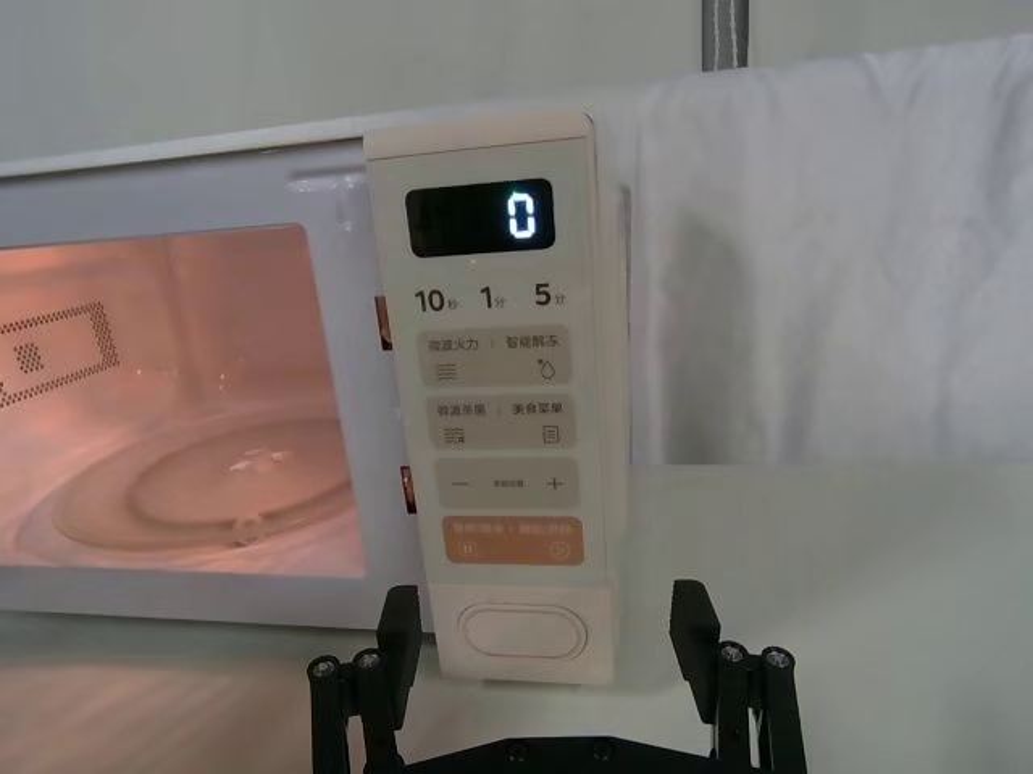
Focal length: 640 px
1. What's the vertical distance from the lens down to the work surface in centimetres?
23.2
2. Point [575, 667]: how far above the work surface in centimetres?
2.4
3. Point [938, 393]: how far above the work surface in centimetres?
3.1
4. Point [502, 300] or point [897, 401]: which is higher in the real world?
point [502, 300]
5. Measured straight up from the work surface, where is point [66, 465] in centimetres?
5.5
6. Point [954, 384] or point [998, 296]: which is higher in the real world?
point [998, 296]
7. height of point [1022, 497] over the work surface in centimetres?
0.0
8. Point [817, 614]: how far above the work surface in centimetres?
0.0
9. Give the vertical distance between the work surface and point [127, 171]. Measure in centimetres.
24.4
